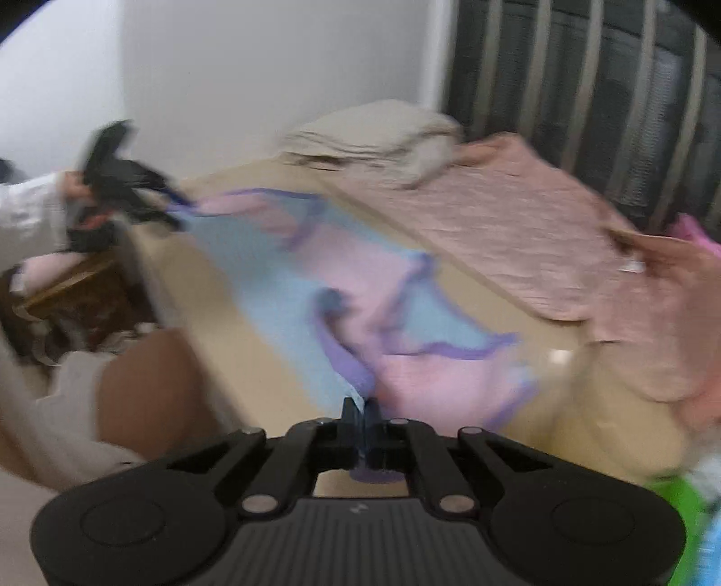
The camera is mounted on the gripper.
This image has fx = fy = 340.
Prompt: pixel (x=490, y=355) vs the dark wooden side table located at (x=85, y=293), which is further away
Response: the dark wooden side table located at (x=85, y=293)

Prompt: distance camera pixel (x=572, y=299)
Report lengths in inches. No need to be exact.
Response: 13in

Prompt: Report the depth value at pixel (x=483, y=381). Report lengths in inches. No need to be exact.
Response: 10in

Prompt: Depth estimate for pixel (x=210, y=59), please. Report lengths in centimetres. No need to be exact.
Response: 45cm

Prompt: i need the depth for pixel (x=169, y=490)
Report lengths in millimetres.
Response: 52mm

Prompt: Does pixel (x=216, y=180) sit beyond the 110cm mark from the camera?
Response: nope

